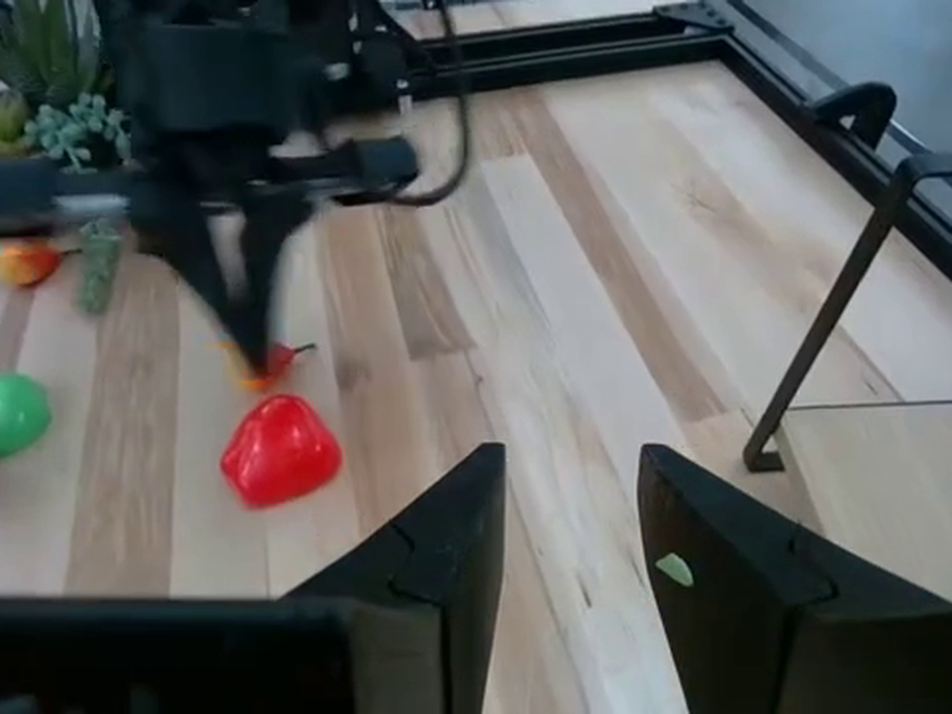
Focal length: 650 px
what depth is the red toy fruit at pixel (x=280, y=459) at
31.0 cm
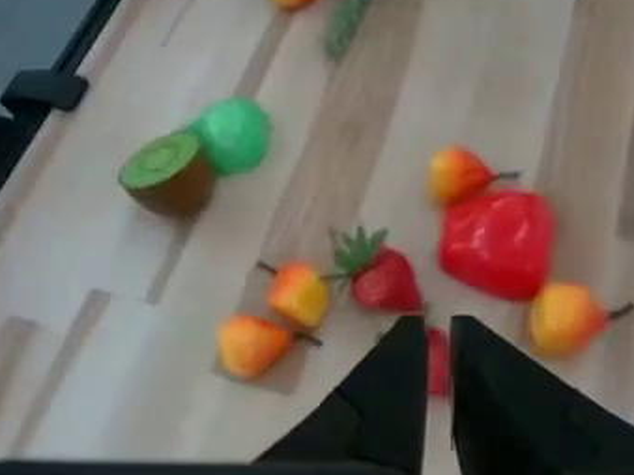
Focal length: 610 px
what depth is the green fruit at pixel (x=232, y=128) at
34.5 cm
